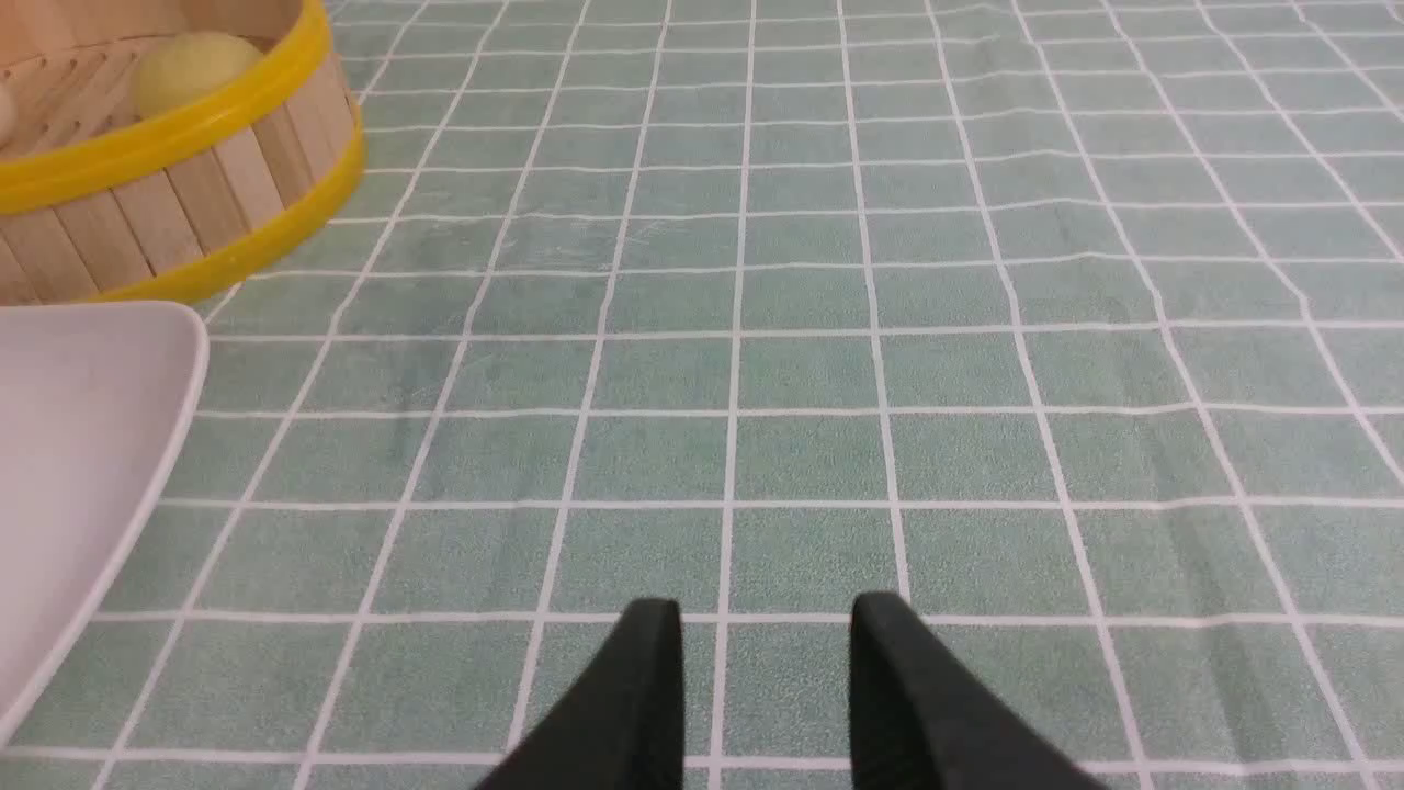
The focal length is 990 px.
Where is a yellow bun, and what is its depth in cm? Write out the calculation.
Location: (192, 64)
Opposite edges: (132, 94), (242, 39)
Size in pixels = √((242 − 132)² + (94 − 39)²) = 123 px
Actual size ≈ 5.3 cm
Distance from the camera = focal length × actual size / size in pixels = 990 × 5.3 / 123 = 42.7 cm
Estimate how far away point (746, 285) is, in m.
0.37
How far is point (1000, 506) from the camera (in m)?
0.28
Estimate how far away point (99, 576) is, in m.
0.26
